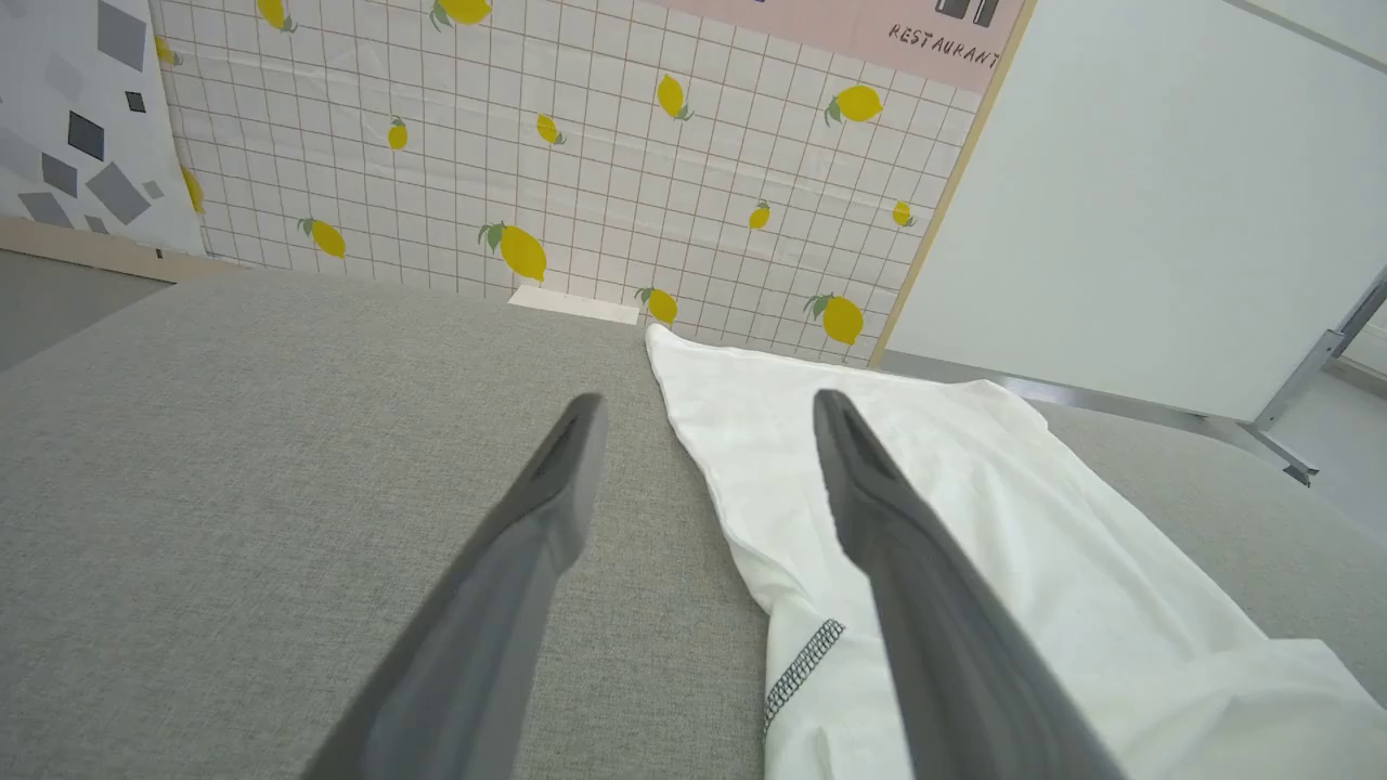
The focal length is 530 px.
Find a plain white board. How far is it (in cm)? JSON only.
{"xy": [1169, 194], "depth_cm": 102.1}
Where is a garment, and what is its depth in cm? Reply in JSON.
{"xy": [1063, 562], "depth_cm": 30.5}
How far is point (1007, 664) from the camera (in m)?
0.06
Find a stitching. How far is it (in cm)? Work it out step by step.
Position in the image: (801, 672)
Edge pixels: (765, 718), (834, 621)
Span in pixels = √((834 - 765)² + (718 - 621)²) = 119 px
Physical span ≈ 4.8 cm
Distance from the camera = focal length × physical span / span in pixels = 530 × 4.8 / 119 = 21.4 cm
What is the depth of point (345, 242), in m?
0.92
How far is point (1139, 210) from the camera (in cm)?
103.9
